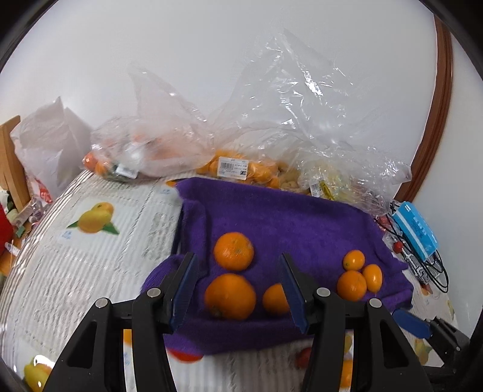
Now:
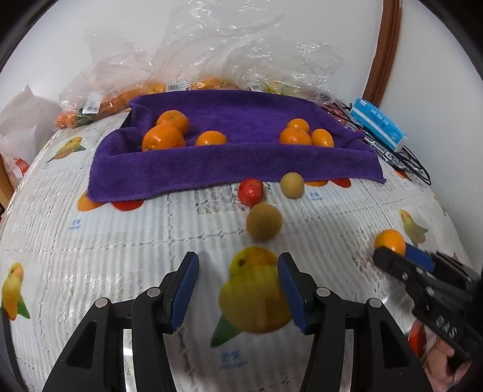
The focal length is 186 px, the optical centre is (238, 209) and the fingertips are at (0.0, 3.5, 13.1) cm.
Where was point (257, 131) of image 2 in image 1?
[315, 263]
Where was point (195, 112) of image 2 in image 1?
[251, 217]
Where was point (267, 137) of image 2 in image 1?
[325, 271]
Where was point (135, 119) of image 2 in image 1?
[186, 226]
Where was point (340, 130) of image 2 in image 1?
[388, 257]
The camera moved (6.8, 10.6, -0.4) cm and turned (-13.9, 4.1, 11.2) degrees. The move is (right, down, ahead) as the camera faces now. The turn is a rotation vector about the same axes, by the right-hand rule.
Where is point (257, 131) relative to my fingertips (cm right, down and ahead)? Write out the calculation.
In image 1: (315, 263)
Lens distortion: too large to triangulate
Estimated depth ~ 25.0 cm
Right of the camera ~ 2.8 cm
Down from the camera ~ -11.2 cm
Offset = (right, down, depth) - fingertips = (2.8, -11.2, 25.0) - (0.0, 3.5, 13.1) = (2.8, -14.7, 11.9) cm
Between the fingers? no
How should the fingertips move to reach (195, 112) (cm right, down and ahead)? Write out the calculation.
In image 1: (251, 217)
Lens distortion: too large to triangulate
Estimated depth ~ 27.5 cm
Right of the camera ~ -7.2 cm
Down from the camera ~ -16.2 cm
Offset = (right, down, depth) - fingertips = (-7.2, -16.2, 27.5) - (0.0, 3.5, 13.1) = (-7.2, -19.7, 14.4) cm
Between the fingers? no
